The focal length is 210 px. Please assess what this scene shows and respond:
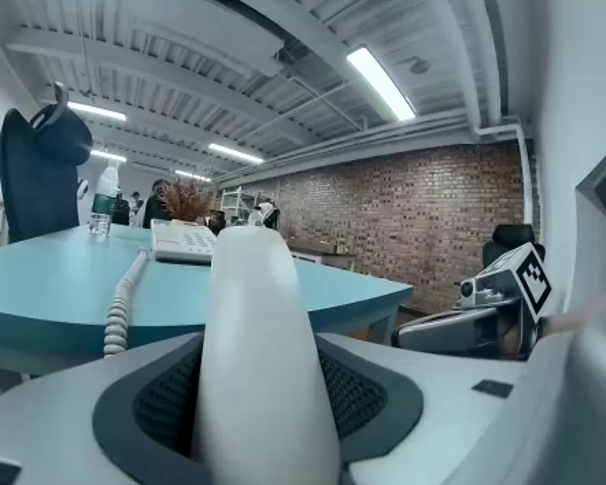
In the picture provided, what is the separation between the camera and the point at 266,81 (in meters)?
2.468

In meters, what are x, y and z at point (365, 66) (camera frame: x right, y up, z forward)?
(0.623, 1.542, 1.496)

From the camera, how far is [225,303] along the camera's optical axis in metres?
0.094

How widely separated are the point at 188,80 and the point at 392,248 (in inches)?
156.32

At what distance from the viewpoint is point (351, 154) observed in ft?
11.721

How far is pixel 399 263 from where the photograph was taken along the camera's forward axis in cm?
320.1

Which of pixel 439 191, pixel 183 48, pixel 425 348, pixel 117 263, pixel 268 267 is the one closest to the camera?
pixel 268 267

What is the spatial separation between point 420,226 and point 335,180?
1.788 metres

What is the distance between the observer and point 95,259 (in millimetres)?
203

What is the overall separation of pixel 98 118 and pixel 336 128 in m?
4.833

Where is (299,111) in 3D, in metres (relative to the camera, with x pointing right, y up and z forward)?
(0.009, 2.213, 3.146)

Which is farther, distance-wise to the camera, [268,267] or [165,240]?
[165,240]

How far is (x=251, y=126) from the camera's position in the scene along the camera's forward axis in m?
3.718

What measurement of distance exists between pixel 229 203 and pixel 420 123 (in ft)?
14.514

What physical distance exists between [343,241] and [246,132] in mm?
3029

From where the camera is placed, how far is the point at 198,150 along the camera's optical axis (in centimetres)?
449.8

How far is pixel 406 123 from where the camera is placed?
8.559ft

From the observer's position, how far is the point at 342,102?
2.709m

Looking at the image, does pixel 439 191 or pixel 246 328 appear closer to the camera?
pixel 246 328

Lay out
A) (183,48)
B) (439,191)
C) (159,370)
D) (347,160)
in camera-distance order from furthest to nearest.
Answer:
(347,160), (439,191), (183,48), (159,370)

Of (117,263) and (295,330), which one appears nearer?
(295,330)

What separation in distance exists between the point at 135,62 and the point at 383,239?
444.1cm

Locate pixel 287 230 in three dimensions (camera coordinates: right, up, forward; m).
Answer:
(-0.350, 0.262, 4.655)
